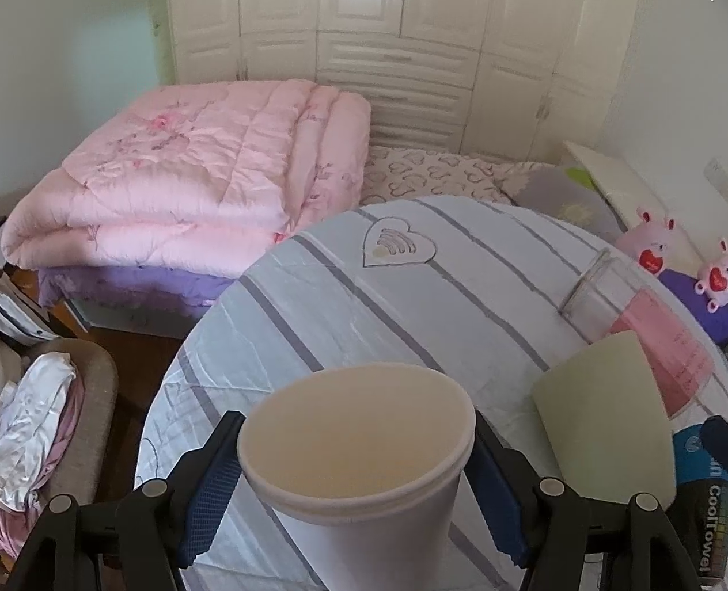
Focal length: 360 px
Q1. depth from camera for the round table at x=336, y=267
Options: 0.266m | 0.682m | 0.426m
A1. 0.266m

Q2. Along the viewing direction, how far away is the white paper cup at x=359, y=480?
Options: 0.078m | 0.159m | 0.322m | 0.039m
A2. 0.078m

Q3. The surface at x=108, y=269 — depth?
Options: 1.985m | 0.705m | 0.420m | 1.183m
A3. 0.705m

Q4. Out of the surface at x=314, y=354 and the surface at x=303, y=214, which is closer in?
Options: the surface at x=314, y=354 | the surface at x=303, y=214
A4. the surface at x=314, y=354

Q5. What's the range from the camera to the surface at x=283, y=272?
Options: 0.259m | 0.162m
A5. 0.259m

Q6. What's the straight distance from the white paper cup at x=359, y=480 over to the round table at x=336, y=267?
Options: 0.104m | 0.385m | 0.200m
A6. 0.200m

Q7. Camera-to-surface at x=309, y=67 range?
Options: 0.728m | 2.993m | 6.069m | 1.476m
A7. 1.476m

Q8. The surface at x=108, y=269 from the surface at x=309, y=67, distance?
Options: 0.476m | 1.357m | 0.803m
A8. 1.357m

